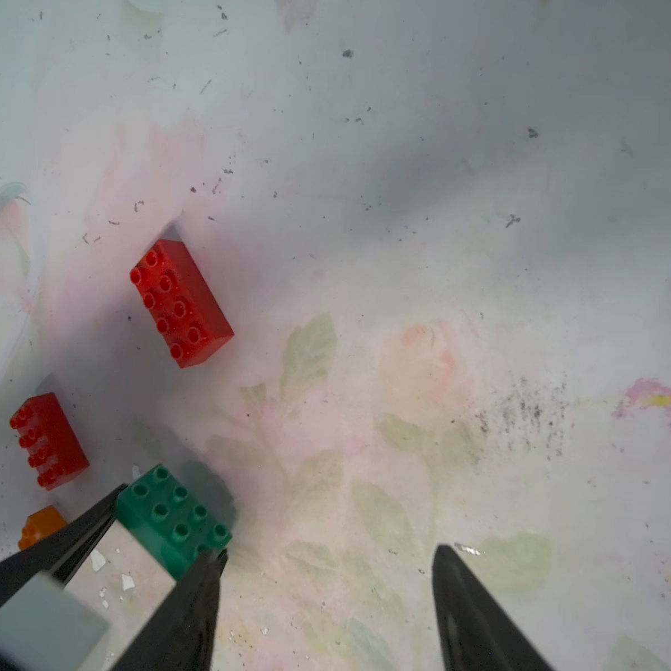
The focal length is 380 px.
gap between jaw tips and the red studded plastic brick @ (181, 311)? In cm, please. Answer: 16.2
